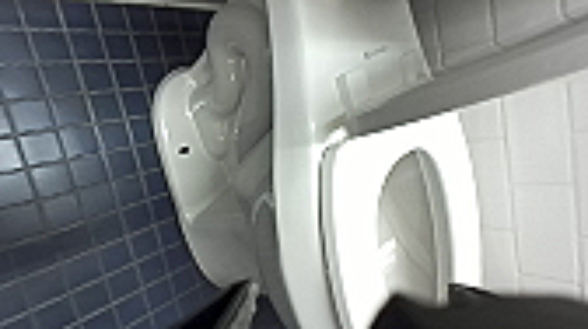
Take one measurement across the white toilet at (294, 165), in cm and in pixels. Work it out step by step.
Actual size ≈ 52.7 cm
Opposite edges: (177, 199), (456, 119)
Size in the image = √((456 - 177)² + (199 - 119)²) = 290 px
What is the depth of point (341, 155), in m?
0.298
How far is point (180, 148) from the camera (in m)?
0.647
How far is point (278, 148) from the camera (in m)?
0.305
